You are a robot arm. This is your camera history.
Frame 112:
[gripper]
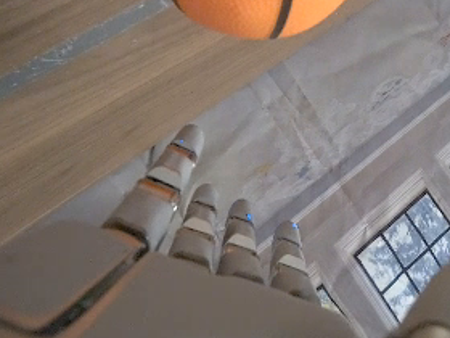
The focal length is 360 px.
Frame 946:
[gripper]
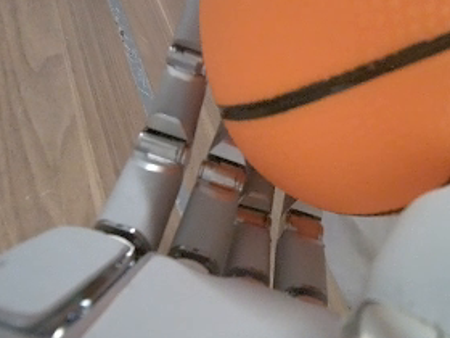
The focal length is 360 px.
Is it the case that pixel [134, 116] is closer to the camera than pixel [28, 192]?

No

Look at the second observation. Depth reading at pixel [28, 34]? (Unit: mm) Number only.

272

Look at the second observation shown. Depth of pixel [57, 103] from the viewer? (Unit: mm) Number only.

252

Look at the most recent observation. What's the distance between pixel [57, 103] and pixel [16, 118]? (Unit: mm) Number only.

35

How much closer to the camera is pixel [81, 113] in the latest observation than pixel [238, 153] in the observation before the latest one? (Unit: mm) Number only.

273

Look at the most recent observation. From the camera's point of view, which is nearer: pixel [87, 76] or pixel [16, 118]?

pixel [16, 118]

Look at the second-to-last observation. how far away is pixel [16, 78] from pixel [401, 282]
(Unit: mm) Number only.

516

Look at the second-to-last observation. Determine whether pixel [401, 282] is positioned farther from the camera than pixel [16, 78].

Yes

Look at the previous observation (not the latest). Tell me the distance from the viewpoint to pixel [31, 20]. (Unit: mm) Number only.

233

